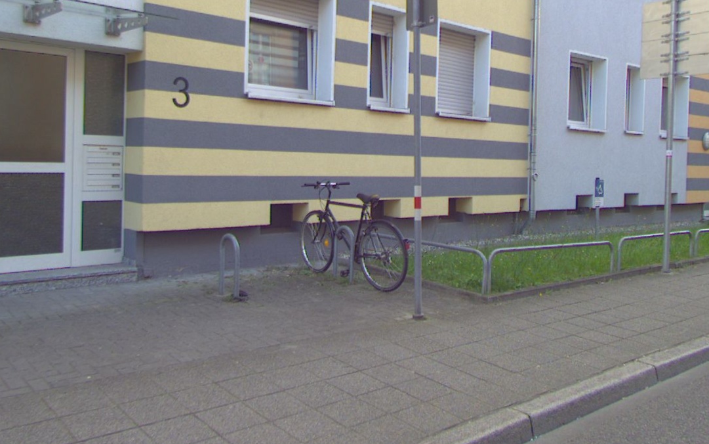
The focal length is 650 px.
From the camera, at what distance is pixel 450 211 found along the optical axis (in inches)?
407

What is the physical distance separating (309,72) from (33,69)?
129 inches

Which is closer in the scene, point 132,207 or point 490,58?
point 132,207

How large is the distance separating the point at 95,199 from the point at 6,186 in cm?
84

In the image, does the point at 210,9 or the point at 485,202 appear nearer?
the point at 210,9

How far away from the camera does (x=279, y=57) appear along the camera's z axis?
8.02 meters

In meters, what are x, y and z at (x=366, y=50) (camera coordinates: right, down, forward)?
(0.16, -2.13, 8.30)

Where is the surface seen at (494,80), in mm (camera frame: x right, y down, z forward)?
(2212, -2152, 10185)

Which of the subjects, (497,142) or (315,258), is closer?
(315,258)

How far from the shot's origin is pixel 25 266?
626 cm

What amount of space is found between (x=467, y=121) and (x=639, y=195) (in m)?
5.38

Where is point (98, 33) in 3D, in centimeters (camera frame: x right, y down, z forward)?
(-247, -175, 613)

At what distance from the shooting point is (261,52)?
25.6ft

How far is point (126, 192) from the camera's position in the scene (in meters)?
6.80

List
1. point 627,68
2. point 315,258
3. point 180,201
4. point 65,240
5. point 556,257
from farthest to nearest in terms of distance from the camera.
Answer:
point 627,68 > point 556,257 > point 315,258 > point 180,201 > point 65,240

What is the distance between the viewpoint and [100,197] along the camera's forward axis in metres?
6.65

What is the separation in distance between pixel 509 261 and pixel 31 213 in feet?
16.6

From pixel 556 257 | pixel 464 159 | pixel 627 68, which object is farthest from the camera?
pixel 627 68

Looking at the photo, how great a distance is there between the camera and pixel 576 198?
11.9 meters

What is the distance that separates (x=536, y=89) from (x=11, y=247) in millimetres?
8060

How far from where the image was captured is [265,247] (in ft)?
25.4

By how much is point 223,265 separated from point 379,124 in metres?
3.29

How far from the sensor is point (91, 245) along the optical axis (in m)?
6.63
